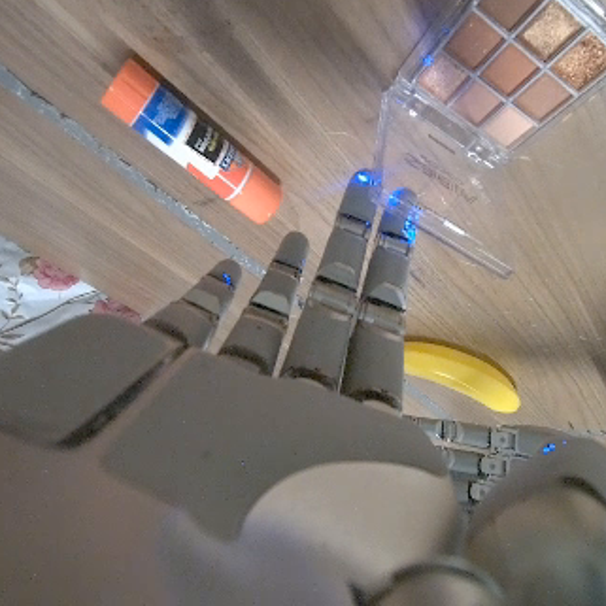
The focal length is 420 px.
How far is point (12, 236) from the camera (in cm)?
44.9
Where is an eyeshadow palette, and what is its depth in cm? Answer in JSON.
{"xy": [527, 46], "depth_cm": 16.8}
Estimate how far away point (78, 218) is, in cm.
37.8
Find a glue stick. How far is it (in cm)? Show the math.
Pixel: (140, 99)
Edge pixels: (180, 163), (210, 124)
Size in the image = √((210 - 180)² + (163 - 124)²) = 49 px
Real size ≈ 2.6 cm
Depth = focal length × real size / size in the image = 420 × 2.6 / 49 = 22.3 cm
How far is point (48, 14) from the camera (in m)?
0.211
